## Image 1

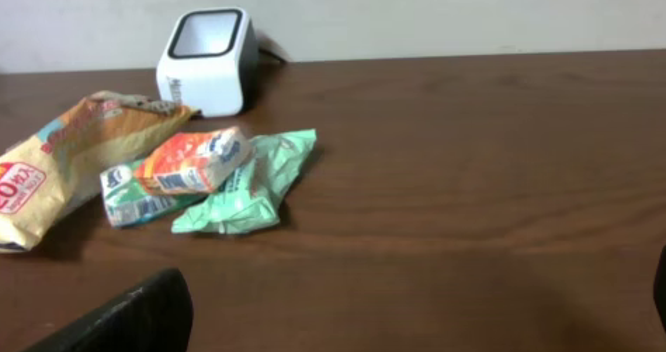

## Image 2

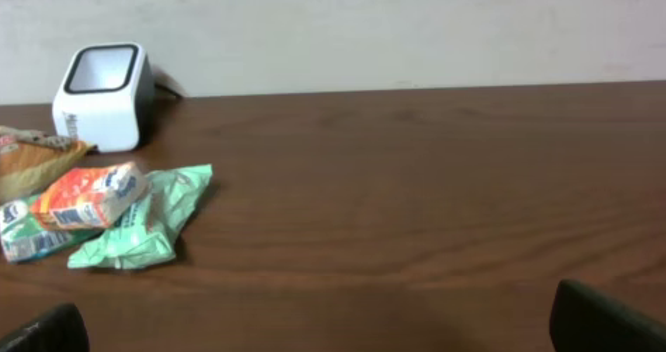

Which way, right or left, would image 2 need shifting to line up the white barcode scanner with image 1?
right

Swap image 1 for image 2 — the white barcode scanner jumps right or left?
left

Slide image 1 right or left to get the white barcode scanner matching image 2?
left

